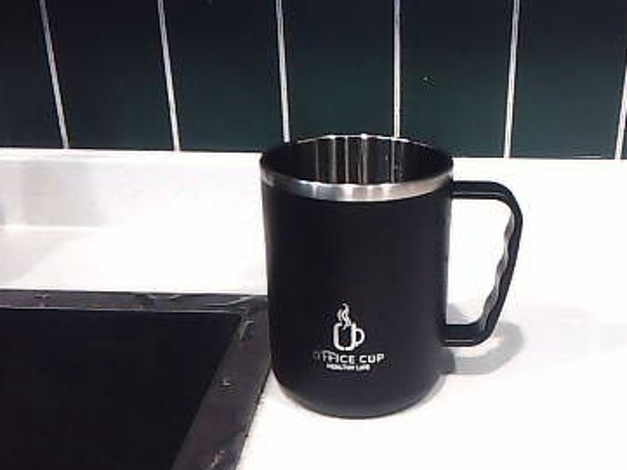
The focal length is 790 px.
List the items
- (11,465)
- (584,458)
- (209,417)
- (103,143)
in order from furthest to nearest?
(103,143), (11,465), (209,417), (584,458)

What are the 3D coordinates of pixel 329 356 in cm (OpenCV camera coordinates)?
(0.7, 5.2, 33.8)

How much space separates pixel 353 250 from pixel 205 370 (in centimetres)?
17.1

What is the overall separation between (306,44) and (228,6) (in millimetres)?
55

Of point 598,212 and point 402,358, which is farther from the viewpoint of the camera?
point 598,212

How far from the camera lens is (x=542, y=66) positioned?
52.4 centimetres

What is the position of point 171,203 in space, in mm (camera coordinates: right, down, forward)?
(-100, -22, 576)

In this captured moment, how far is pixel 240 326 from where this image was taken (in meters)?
0.43

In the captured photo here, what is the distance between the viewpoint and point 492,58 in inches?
20.73

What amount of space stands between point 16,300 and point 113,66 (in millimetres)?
182

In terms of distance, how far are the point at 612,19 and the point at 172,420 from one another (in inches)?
14.74

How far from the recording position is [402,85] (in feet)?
1.78

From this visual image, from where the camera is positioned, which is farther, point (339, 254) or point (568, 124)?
point (568, 124)

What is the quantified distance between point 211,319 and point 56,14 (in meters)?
0.25

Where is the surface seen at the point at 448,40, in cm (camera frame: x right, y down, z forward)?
(9.0, -12.9, 52.7)

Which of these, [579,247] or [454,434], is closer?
[454,434]

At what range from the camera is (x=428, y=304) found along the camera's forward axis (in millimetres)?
341

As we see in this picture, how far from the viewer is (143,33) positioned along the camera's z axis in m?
0.55

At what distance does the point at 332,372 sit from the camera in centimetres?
34.0

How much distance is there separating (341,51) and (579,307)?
23.3 cm

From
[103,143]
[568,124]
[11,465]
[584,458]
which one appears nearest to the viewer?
[584,458]

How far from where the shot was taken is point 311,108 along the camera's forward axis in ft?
1.82

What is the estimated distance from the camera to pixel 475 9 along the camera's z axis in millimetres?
518
